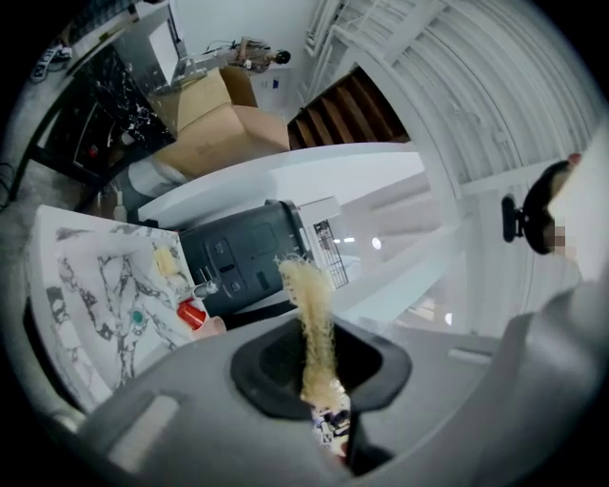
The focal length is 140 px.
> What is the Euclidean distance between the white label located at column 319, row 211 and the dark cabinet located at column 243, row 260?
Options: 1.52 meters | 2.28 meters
1.52 meters
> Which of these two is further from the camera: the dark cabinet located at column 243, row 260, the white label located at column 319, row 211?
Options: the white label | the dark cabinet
the white label
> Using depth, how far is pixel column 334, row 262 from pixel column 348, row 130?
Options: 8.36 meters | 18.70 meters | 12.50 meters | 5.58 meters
5.58 meters
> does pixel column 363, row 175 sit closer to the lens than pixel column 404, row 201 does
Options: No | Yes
Yes
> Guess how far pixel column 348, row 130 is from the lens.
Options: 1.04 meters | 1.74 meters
1.74 meters
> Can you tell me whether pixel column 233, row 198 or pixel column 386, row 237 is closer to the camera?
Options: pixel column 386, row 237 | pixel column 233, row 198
pixel column 233, row 198
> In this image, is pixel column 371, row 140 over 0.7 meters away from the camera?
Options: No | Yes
Yes
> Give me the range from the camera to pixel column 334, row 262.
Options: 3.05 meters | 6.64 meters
6.64 meters
